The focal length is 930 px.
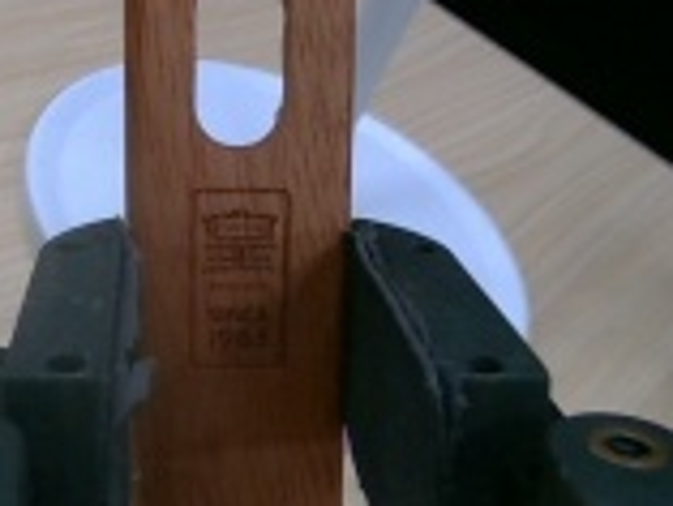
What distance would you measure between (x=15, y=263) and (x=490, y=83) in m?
0.34

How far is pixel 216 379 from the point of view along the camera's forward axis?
3.69 inches

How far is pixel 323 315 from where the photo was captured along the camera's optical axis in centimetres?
9.6

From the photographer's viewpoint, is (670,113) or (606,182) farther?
(670,113)

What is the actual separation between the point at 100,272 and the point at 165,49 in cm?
2.5

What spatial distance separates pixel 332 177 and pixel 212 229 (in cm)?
1.3

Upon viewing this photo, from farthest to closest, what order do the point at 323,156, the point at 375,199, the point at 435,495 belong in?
the point at 375,199 > the point at 323,156 > the point at 435,495

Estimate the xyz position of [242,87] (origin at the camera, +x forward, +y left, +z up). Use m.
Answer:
(0.429, 0.044, 0.076)

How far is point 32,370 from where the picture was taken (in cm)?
7.0

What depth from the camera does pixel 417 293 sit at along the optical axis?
0.09m

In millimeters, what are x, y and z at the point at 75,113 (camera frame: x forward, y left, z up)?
(364, 105, 56)

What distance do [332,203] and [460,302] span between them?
1.8cm

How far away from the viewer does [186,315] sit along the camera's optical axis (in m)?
0.09

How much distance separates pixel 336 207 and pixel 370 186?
0.32 metres

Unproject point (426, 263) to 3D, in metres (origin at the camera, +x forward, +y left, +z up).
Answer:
(0.094, -0.008, -0.001)

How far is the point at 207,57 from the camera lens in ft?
1.52

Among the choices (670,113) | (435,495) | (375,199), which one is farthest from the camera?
(670,113)

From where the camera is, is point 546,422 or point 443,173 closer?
point 546,422

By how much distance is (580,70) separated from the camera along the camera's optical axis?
0.98 metres

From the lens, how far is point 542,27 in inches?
38.69

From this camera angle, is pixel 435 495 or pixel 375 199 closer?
pixel 435 495

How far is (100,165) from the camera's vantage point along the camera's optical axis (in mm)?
347

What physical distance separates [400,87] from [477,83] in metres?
0.06
